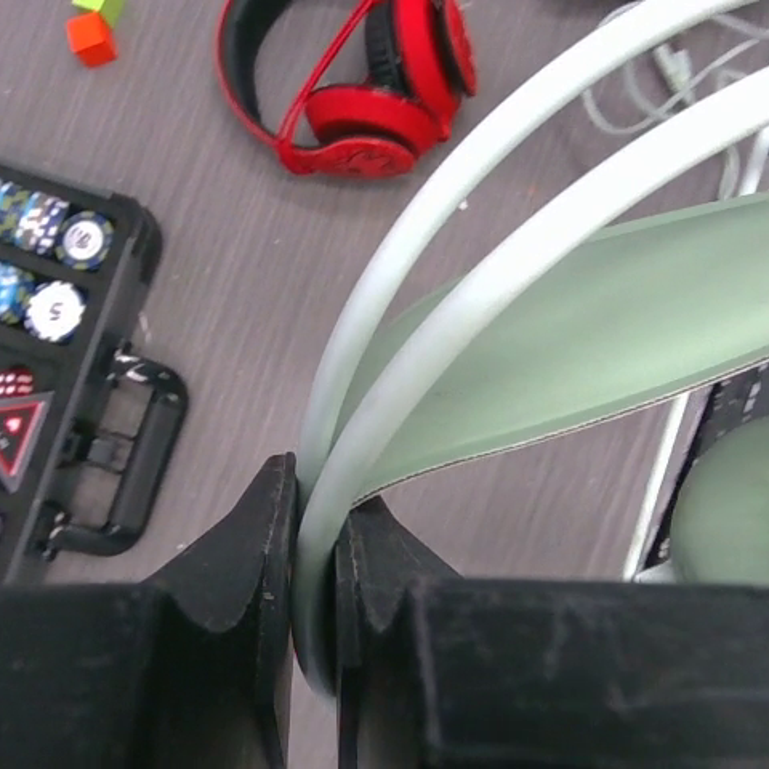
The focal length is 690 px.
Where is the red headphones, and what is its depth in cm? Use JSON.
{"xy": [382, 119], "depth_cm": 40.9}
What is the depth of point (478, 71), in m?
0.481
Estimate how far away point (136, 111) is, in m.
0.521
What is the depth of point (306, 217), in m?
0.493
